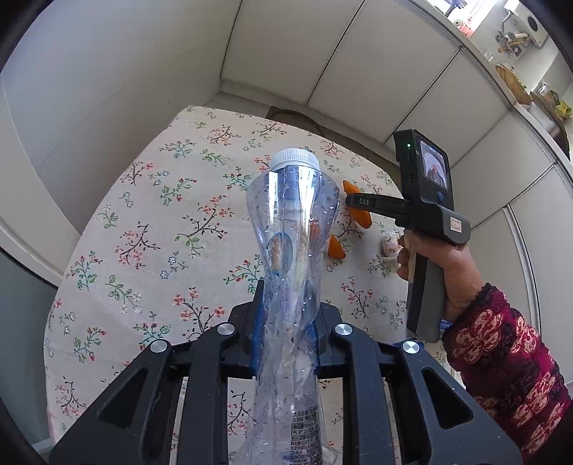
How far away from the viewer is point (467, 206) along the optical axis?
756 mm

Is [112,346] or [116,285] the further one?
[116,285]

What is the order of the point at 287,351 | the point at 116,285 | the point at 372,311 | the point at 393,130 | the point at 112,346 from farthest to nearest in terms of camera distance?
the point at 393,130
the point at 372,311
the point at 116,285
the point at 112,346
the point at 287,351

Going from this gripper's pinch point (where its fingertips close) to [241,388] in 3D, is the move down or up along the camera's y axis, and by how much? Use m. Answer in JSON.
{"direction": "down", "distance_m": 0.123}

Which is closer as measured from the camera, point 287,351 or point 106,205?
point 287,351

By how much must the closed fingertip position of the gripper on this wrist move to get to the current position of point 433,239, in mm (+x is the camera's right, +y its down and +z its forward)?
(135, -30, 39)

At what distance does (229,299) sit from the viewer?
0.223 m

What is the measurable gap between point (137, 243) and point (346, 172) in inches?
13.69

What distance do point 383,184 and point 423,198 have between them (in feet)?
0.879

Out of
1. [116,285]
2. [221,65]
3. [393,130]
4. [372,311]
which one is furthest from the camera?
[393,130]

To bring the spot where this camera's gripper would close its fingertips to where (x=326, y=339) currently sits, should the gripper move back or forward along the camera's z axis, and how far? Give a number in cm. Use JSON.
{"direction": "back", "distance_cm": 5.3}

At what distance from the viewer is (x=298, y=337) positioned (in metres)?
0.077

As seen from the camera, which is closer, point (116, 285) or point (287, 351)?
point (287, 351)

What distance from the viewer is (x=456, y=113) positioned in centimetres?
64.7

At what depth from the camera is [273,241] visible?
0.318 ft

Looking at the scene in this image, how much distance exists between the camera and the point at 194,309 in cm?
20.5

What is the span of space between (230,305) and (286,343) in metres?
0.161

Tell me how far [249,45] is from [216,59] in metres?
0.139

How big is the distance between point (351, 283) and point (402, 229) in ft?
0.603

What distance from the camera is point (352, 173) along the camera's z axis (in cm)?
38.6

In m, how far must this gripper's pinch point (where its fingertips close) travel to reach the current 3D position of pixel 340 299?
0.163

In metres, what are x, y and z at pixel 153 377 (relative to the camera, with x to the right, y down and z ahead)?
(-0.040, 0.044, 0.047)

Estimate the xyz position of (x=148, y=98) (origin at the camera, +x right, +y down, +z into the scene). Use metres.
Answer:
(-0.330, -0.324, 0.376)

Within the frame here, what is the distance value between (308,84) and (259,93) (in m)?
0.225

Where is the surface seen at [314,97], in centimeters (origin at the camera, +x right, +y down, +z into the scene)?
(11.8, -56.9, 78.8)

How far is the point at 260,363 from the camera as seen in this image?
72 mm

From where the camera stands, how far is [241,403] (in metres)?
0.173
